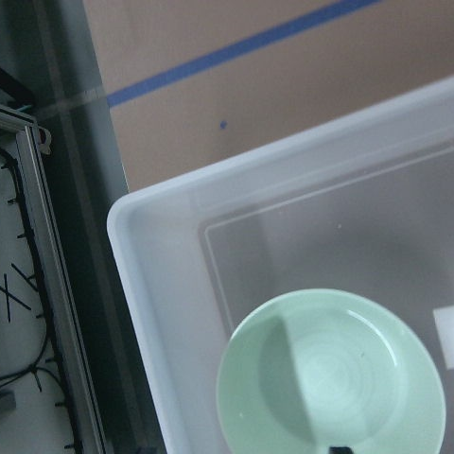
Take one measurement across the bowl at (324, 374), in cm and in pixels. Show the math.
True span ≈ 12.1 cm
Opposite edges: (218, 371), (436, 371)
Span in pixels = 436 − 218 = 218 px
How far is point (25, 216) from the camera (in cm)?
117.6
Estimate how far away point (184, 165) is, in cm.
30.9
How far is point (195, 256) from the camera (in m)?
0.300
